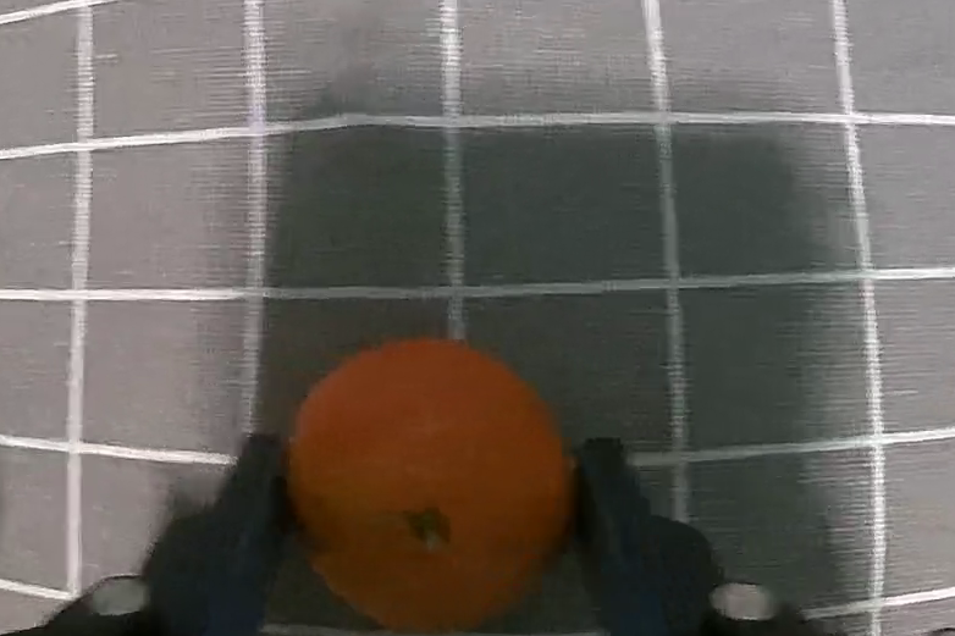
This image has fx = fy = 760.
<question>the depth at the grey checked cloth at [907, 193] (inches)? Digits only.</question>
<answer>5.1</answer>
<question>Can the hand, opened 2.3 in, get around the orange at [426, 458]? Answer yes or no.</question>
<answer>yes</answer>
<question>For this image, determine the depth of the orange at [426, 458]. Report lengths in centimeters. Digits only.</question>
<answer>9.8</answer>
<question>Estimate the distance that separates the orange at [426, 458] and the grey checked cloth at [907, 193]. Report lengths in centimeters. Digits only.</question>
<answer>11.0</answer>
